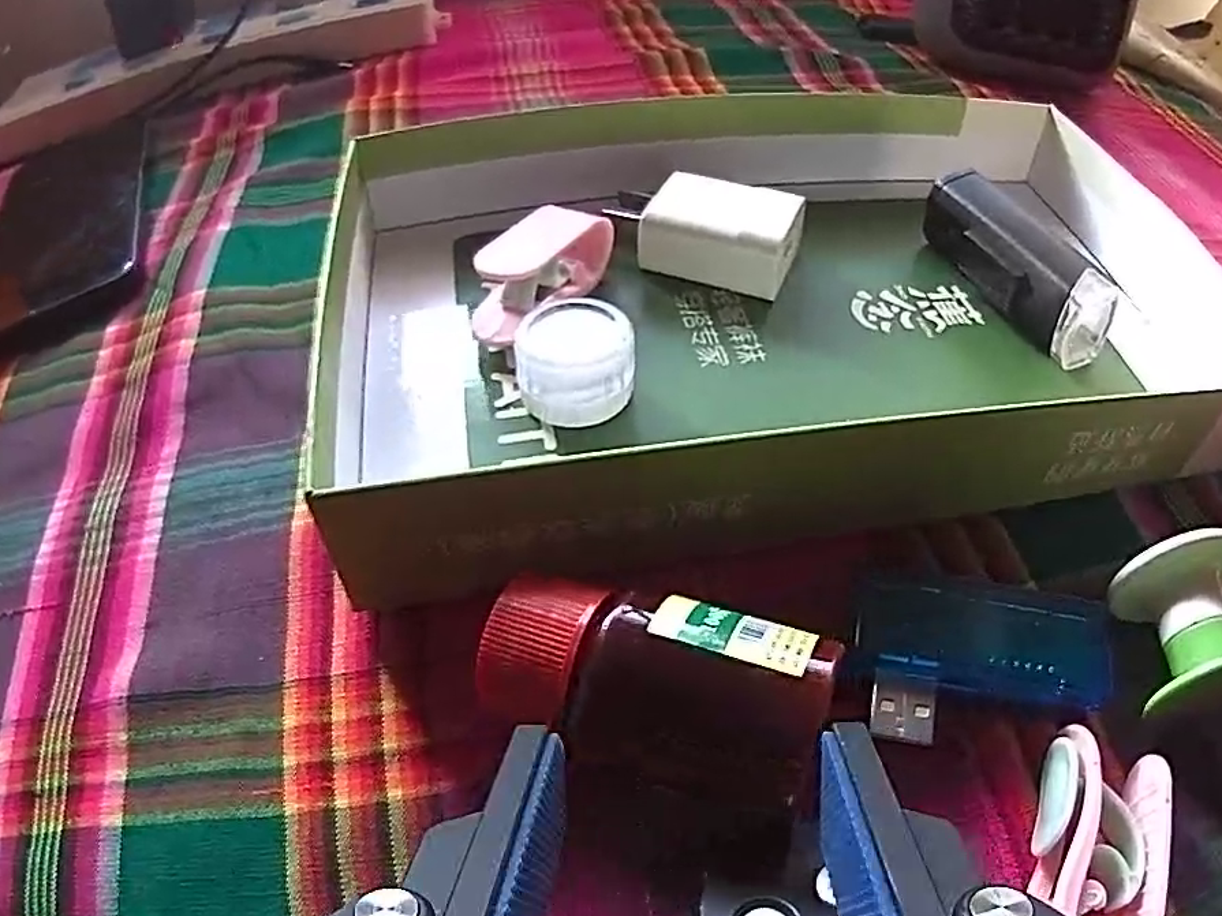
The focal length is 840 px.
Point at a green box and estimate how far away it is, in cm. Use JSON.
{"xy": [408, 494], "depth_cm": 13.5}
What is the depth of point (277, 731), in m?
0.145
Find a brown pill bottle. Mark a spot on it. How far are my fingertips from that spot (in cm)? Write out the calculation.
Where the fingertips would meet: pixel (682, 751), depth ≈ 13.1 cm
Brown pill bottle: pixel (703, 703), depth ≈ 12.7 cm
Ahead = object depth − fingertip depth = 12.7 − 13.1 = -0.4 cm
Right of the fingertips ≈ 0.3 cm
Down from the fingertips ≈ -0.8 cm
Total distance = √(ahead² + right² + down²) = √((-0.4)² + 0.3² + (-0.8)²) = 0.9 cm
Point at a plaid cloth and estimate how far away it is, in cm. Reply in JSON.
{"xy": [37, 691], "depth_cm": 14.4}
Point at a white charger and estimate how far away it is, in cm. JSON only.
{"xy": [703, 230], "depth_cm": 21.2}
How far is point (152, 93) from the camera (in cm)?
31.4
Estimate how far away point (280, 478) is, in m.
0.182
